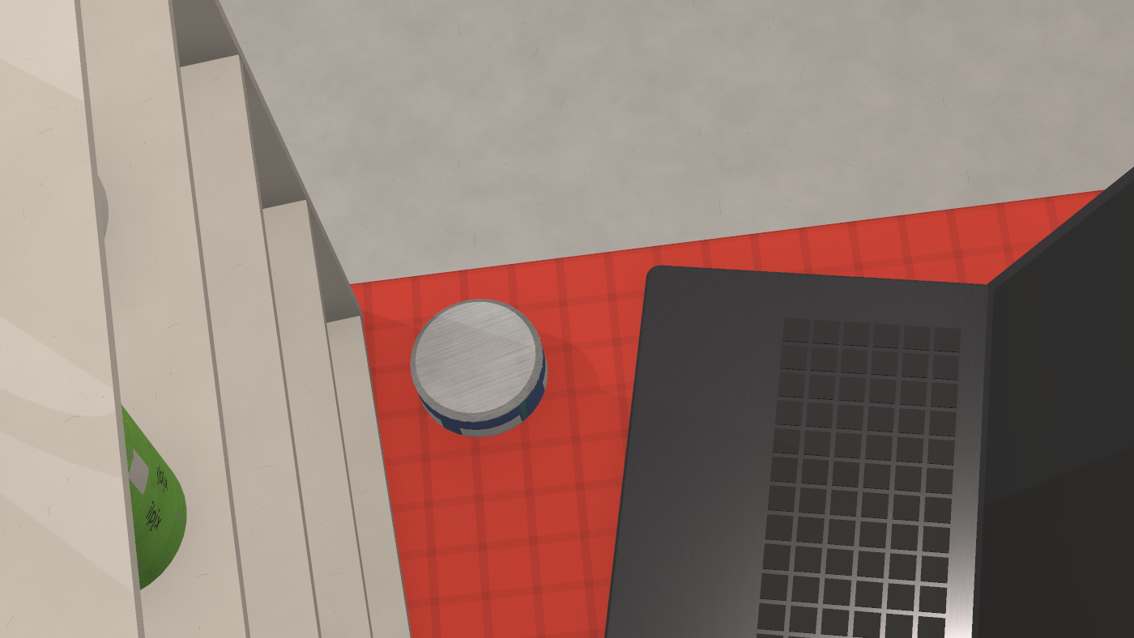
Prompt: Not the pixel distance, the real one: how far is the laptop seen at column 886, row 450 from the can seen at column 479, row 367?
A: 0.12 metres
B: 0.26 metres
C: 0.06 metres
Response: B

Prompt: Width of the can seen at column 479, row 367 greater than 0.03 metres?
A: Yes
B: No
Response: A

